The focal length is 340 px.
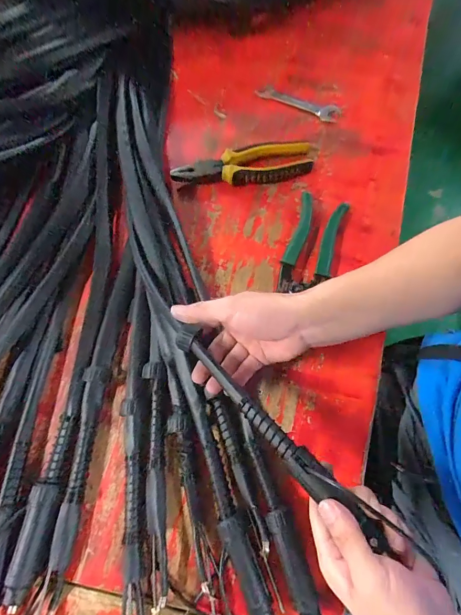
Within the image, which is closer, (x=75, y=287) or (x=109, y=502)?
(x=109, y=502)

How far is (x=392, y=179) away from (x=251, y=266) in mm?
248

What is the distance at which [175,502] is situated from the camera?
37.9 cm

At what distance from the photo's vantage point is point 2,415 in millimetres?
427

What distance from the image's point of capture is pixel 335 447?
379 millimetres

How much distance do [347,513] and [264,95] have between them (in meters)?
0.592

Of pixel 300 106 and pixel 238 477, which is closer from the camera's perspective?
pixel 238 477

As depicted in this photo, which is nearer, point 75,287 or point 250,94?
point 75,287

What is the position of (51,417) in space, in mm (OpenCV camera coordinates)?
(-212, 138, 437)

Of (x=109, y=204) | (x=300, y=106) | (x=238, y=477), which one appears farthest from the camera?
(x=300, y=106)

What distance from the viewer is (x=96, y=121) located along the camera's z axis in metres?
0.528

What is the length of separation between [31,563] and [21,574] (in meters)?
0.011

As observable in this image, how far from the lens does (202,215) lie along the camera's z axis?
499mm

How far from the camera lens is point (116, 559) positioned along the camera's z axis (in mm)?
373

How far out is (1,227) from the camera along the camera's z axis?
0.503 metres

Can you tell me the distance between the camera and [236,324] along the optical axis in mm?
337

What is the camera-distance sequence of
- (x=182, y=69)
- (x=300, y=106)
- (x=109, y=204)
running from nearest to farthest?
(x=109, y=204) < (x=300, y=106) < (x=182, y=69)

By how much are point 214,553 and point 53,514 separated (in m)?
0.180

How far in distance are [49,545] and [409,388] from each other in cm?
47.3

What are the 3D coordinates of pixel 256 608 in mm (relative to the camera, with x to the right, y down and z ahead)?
(29, 304, 319)

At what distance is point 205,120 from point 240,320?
386mm

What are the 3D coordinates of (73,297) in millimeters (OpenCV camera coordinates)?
(-192, -9, 460)

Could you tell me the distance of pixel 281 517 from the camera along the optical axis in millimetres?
344
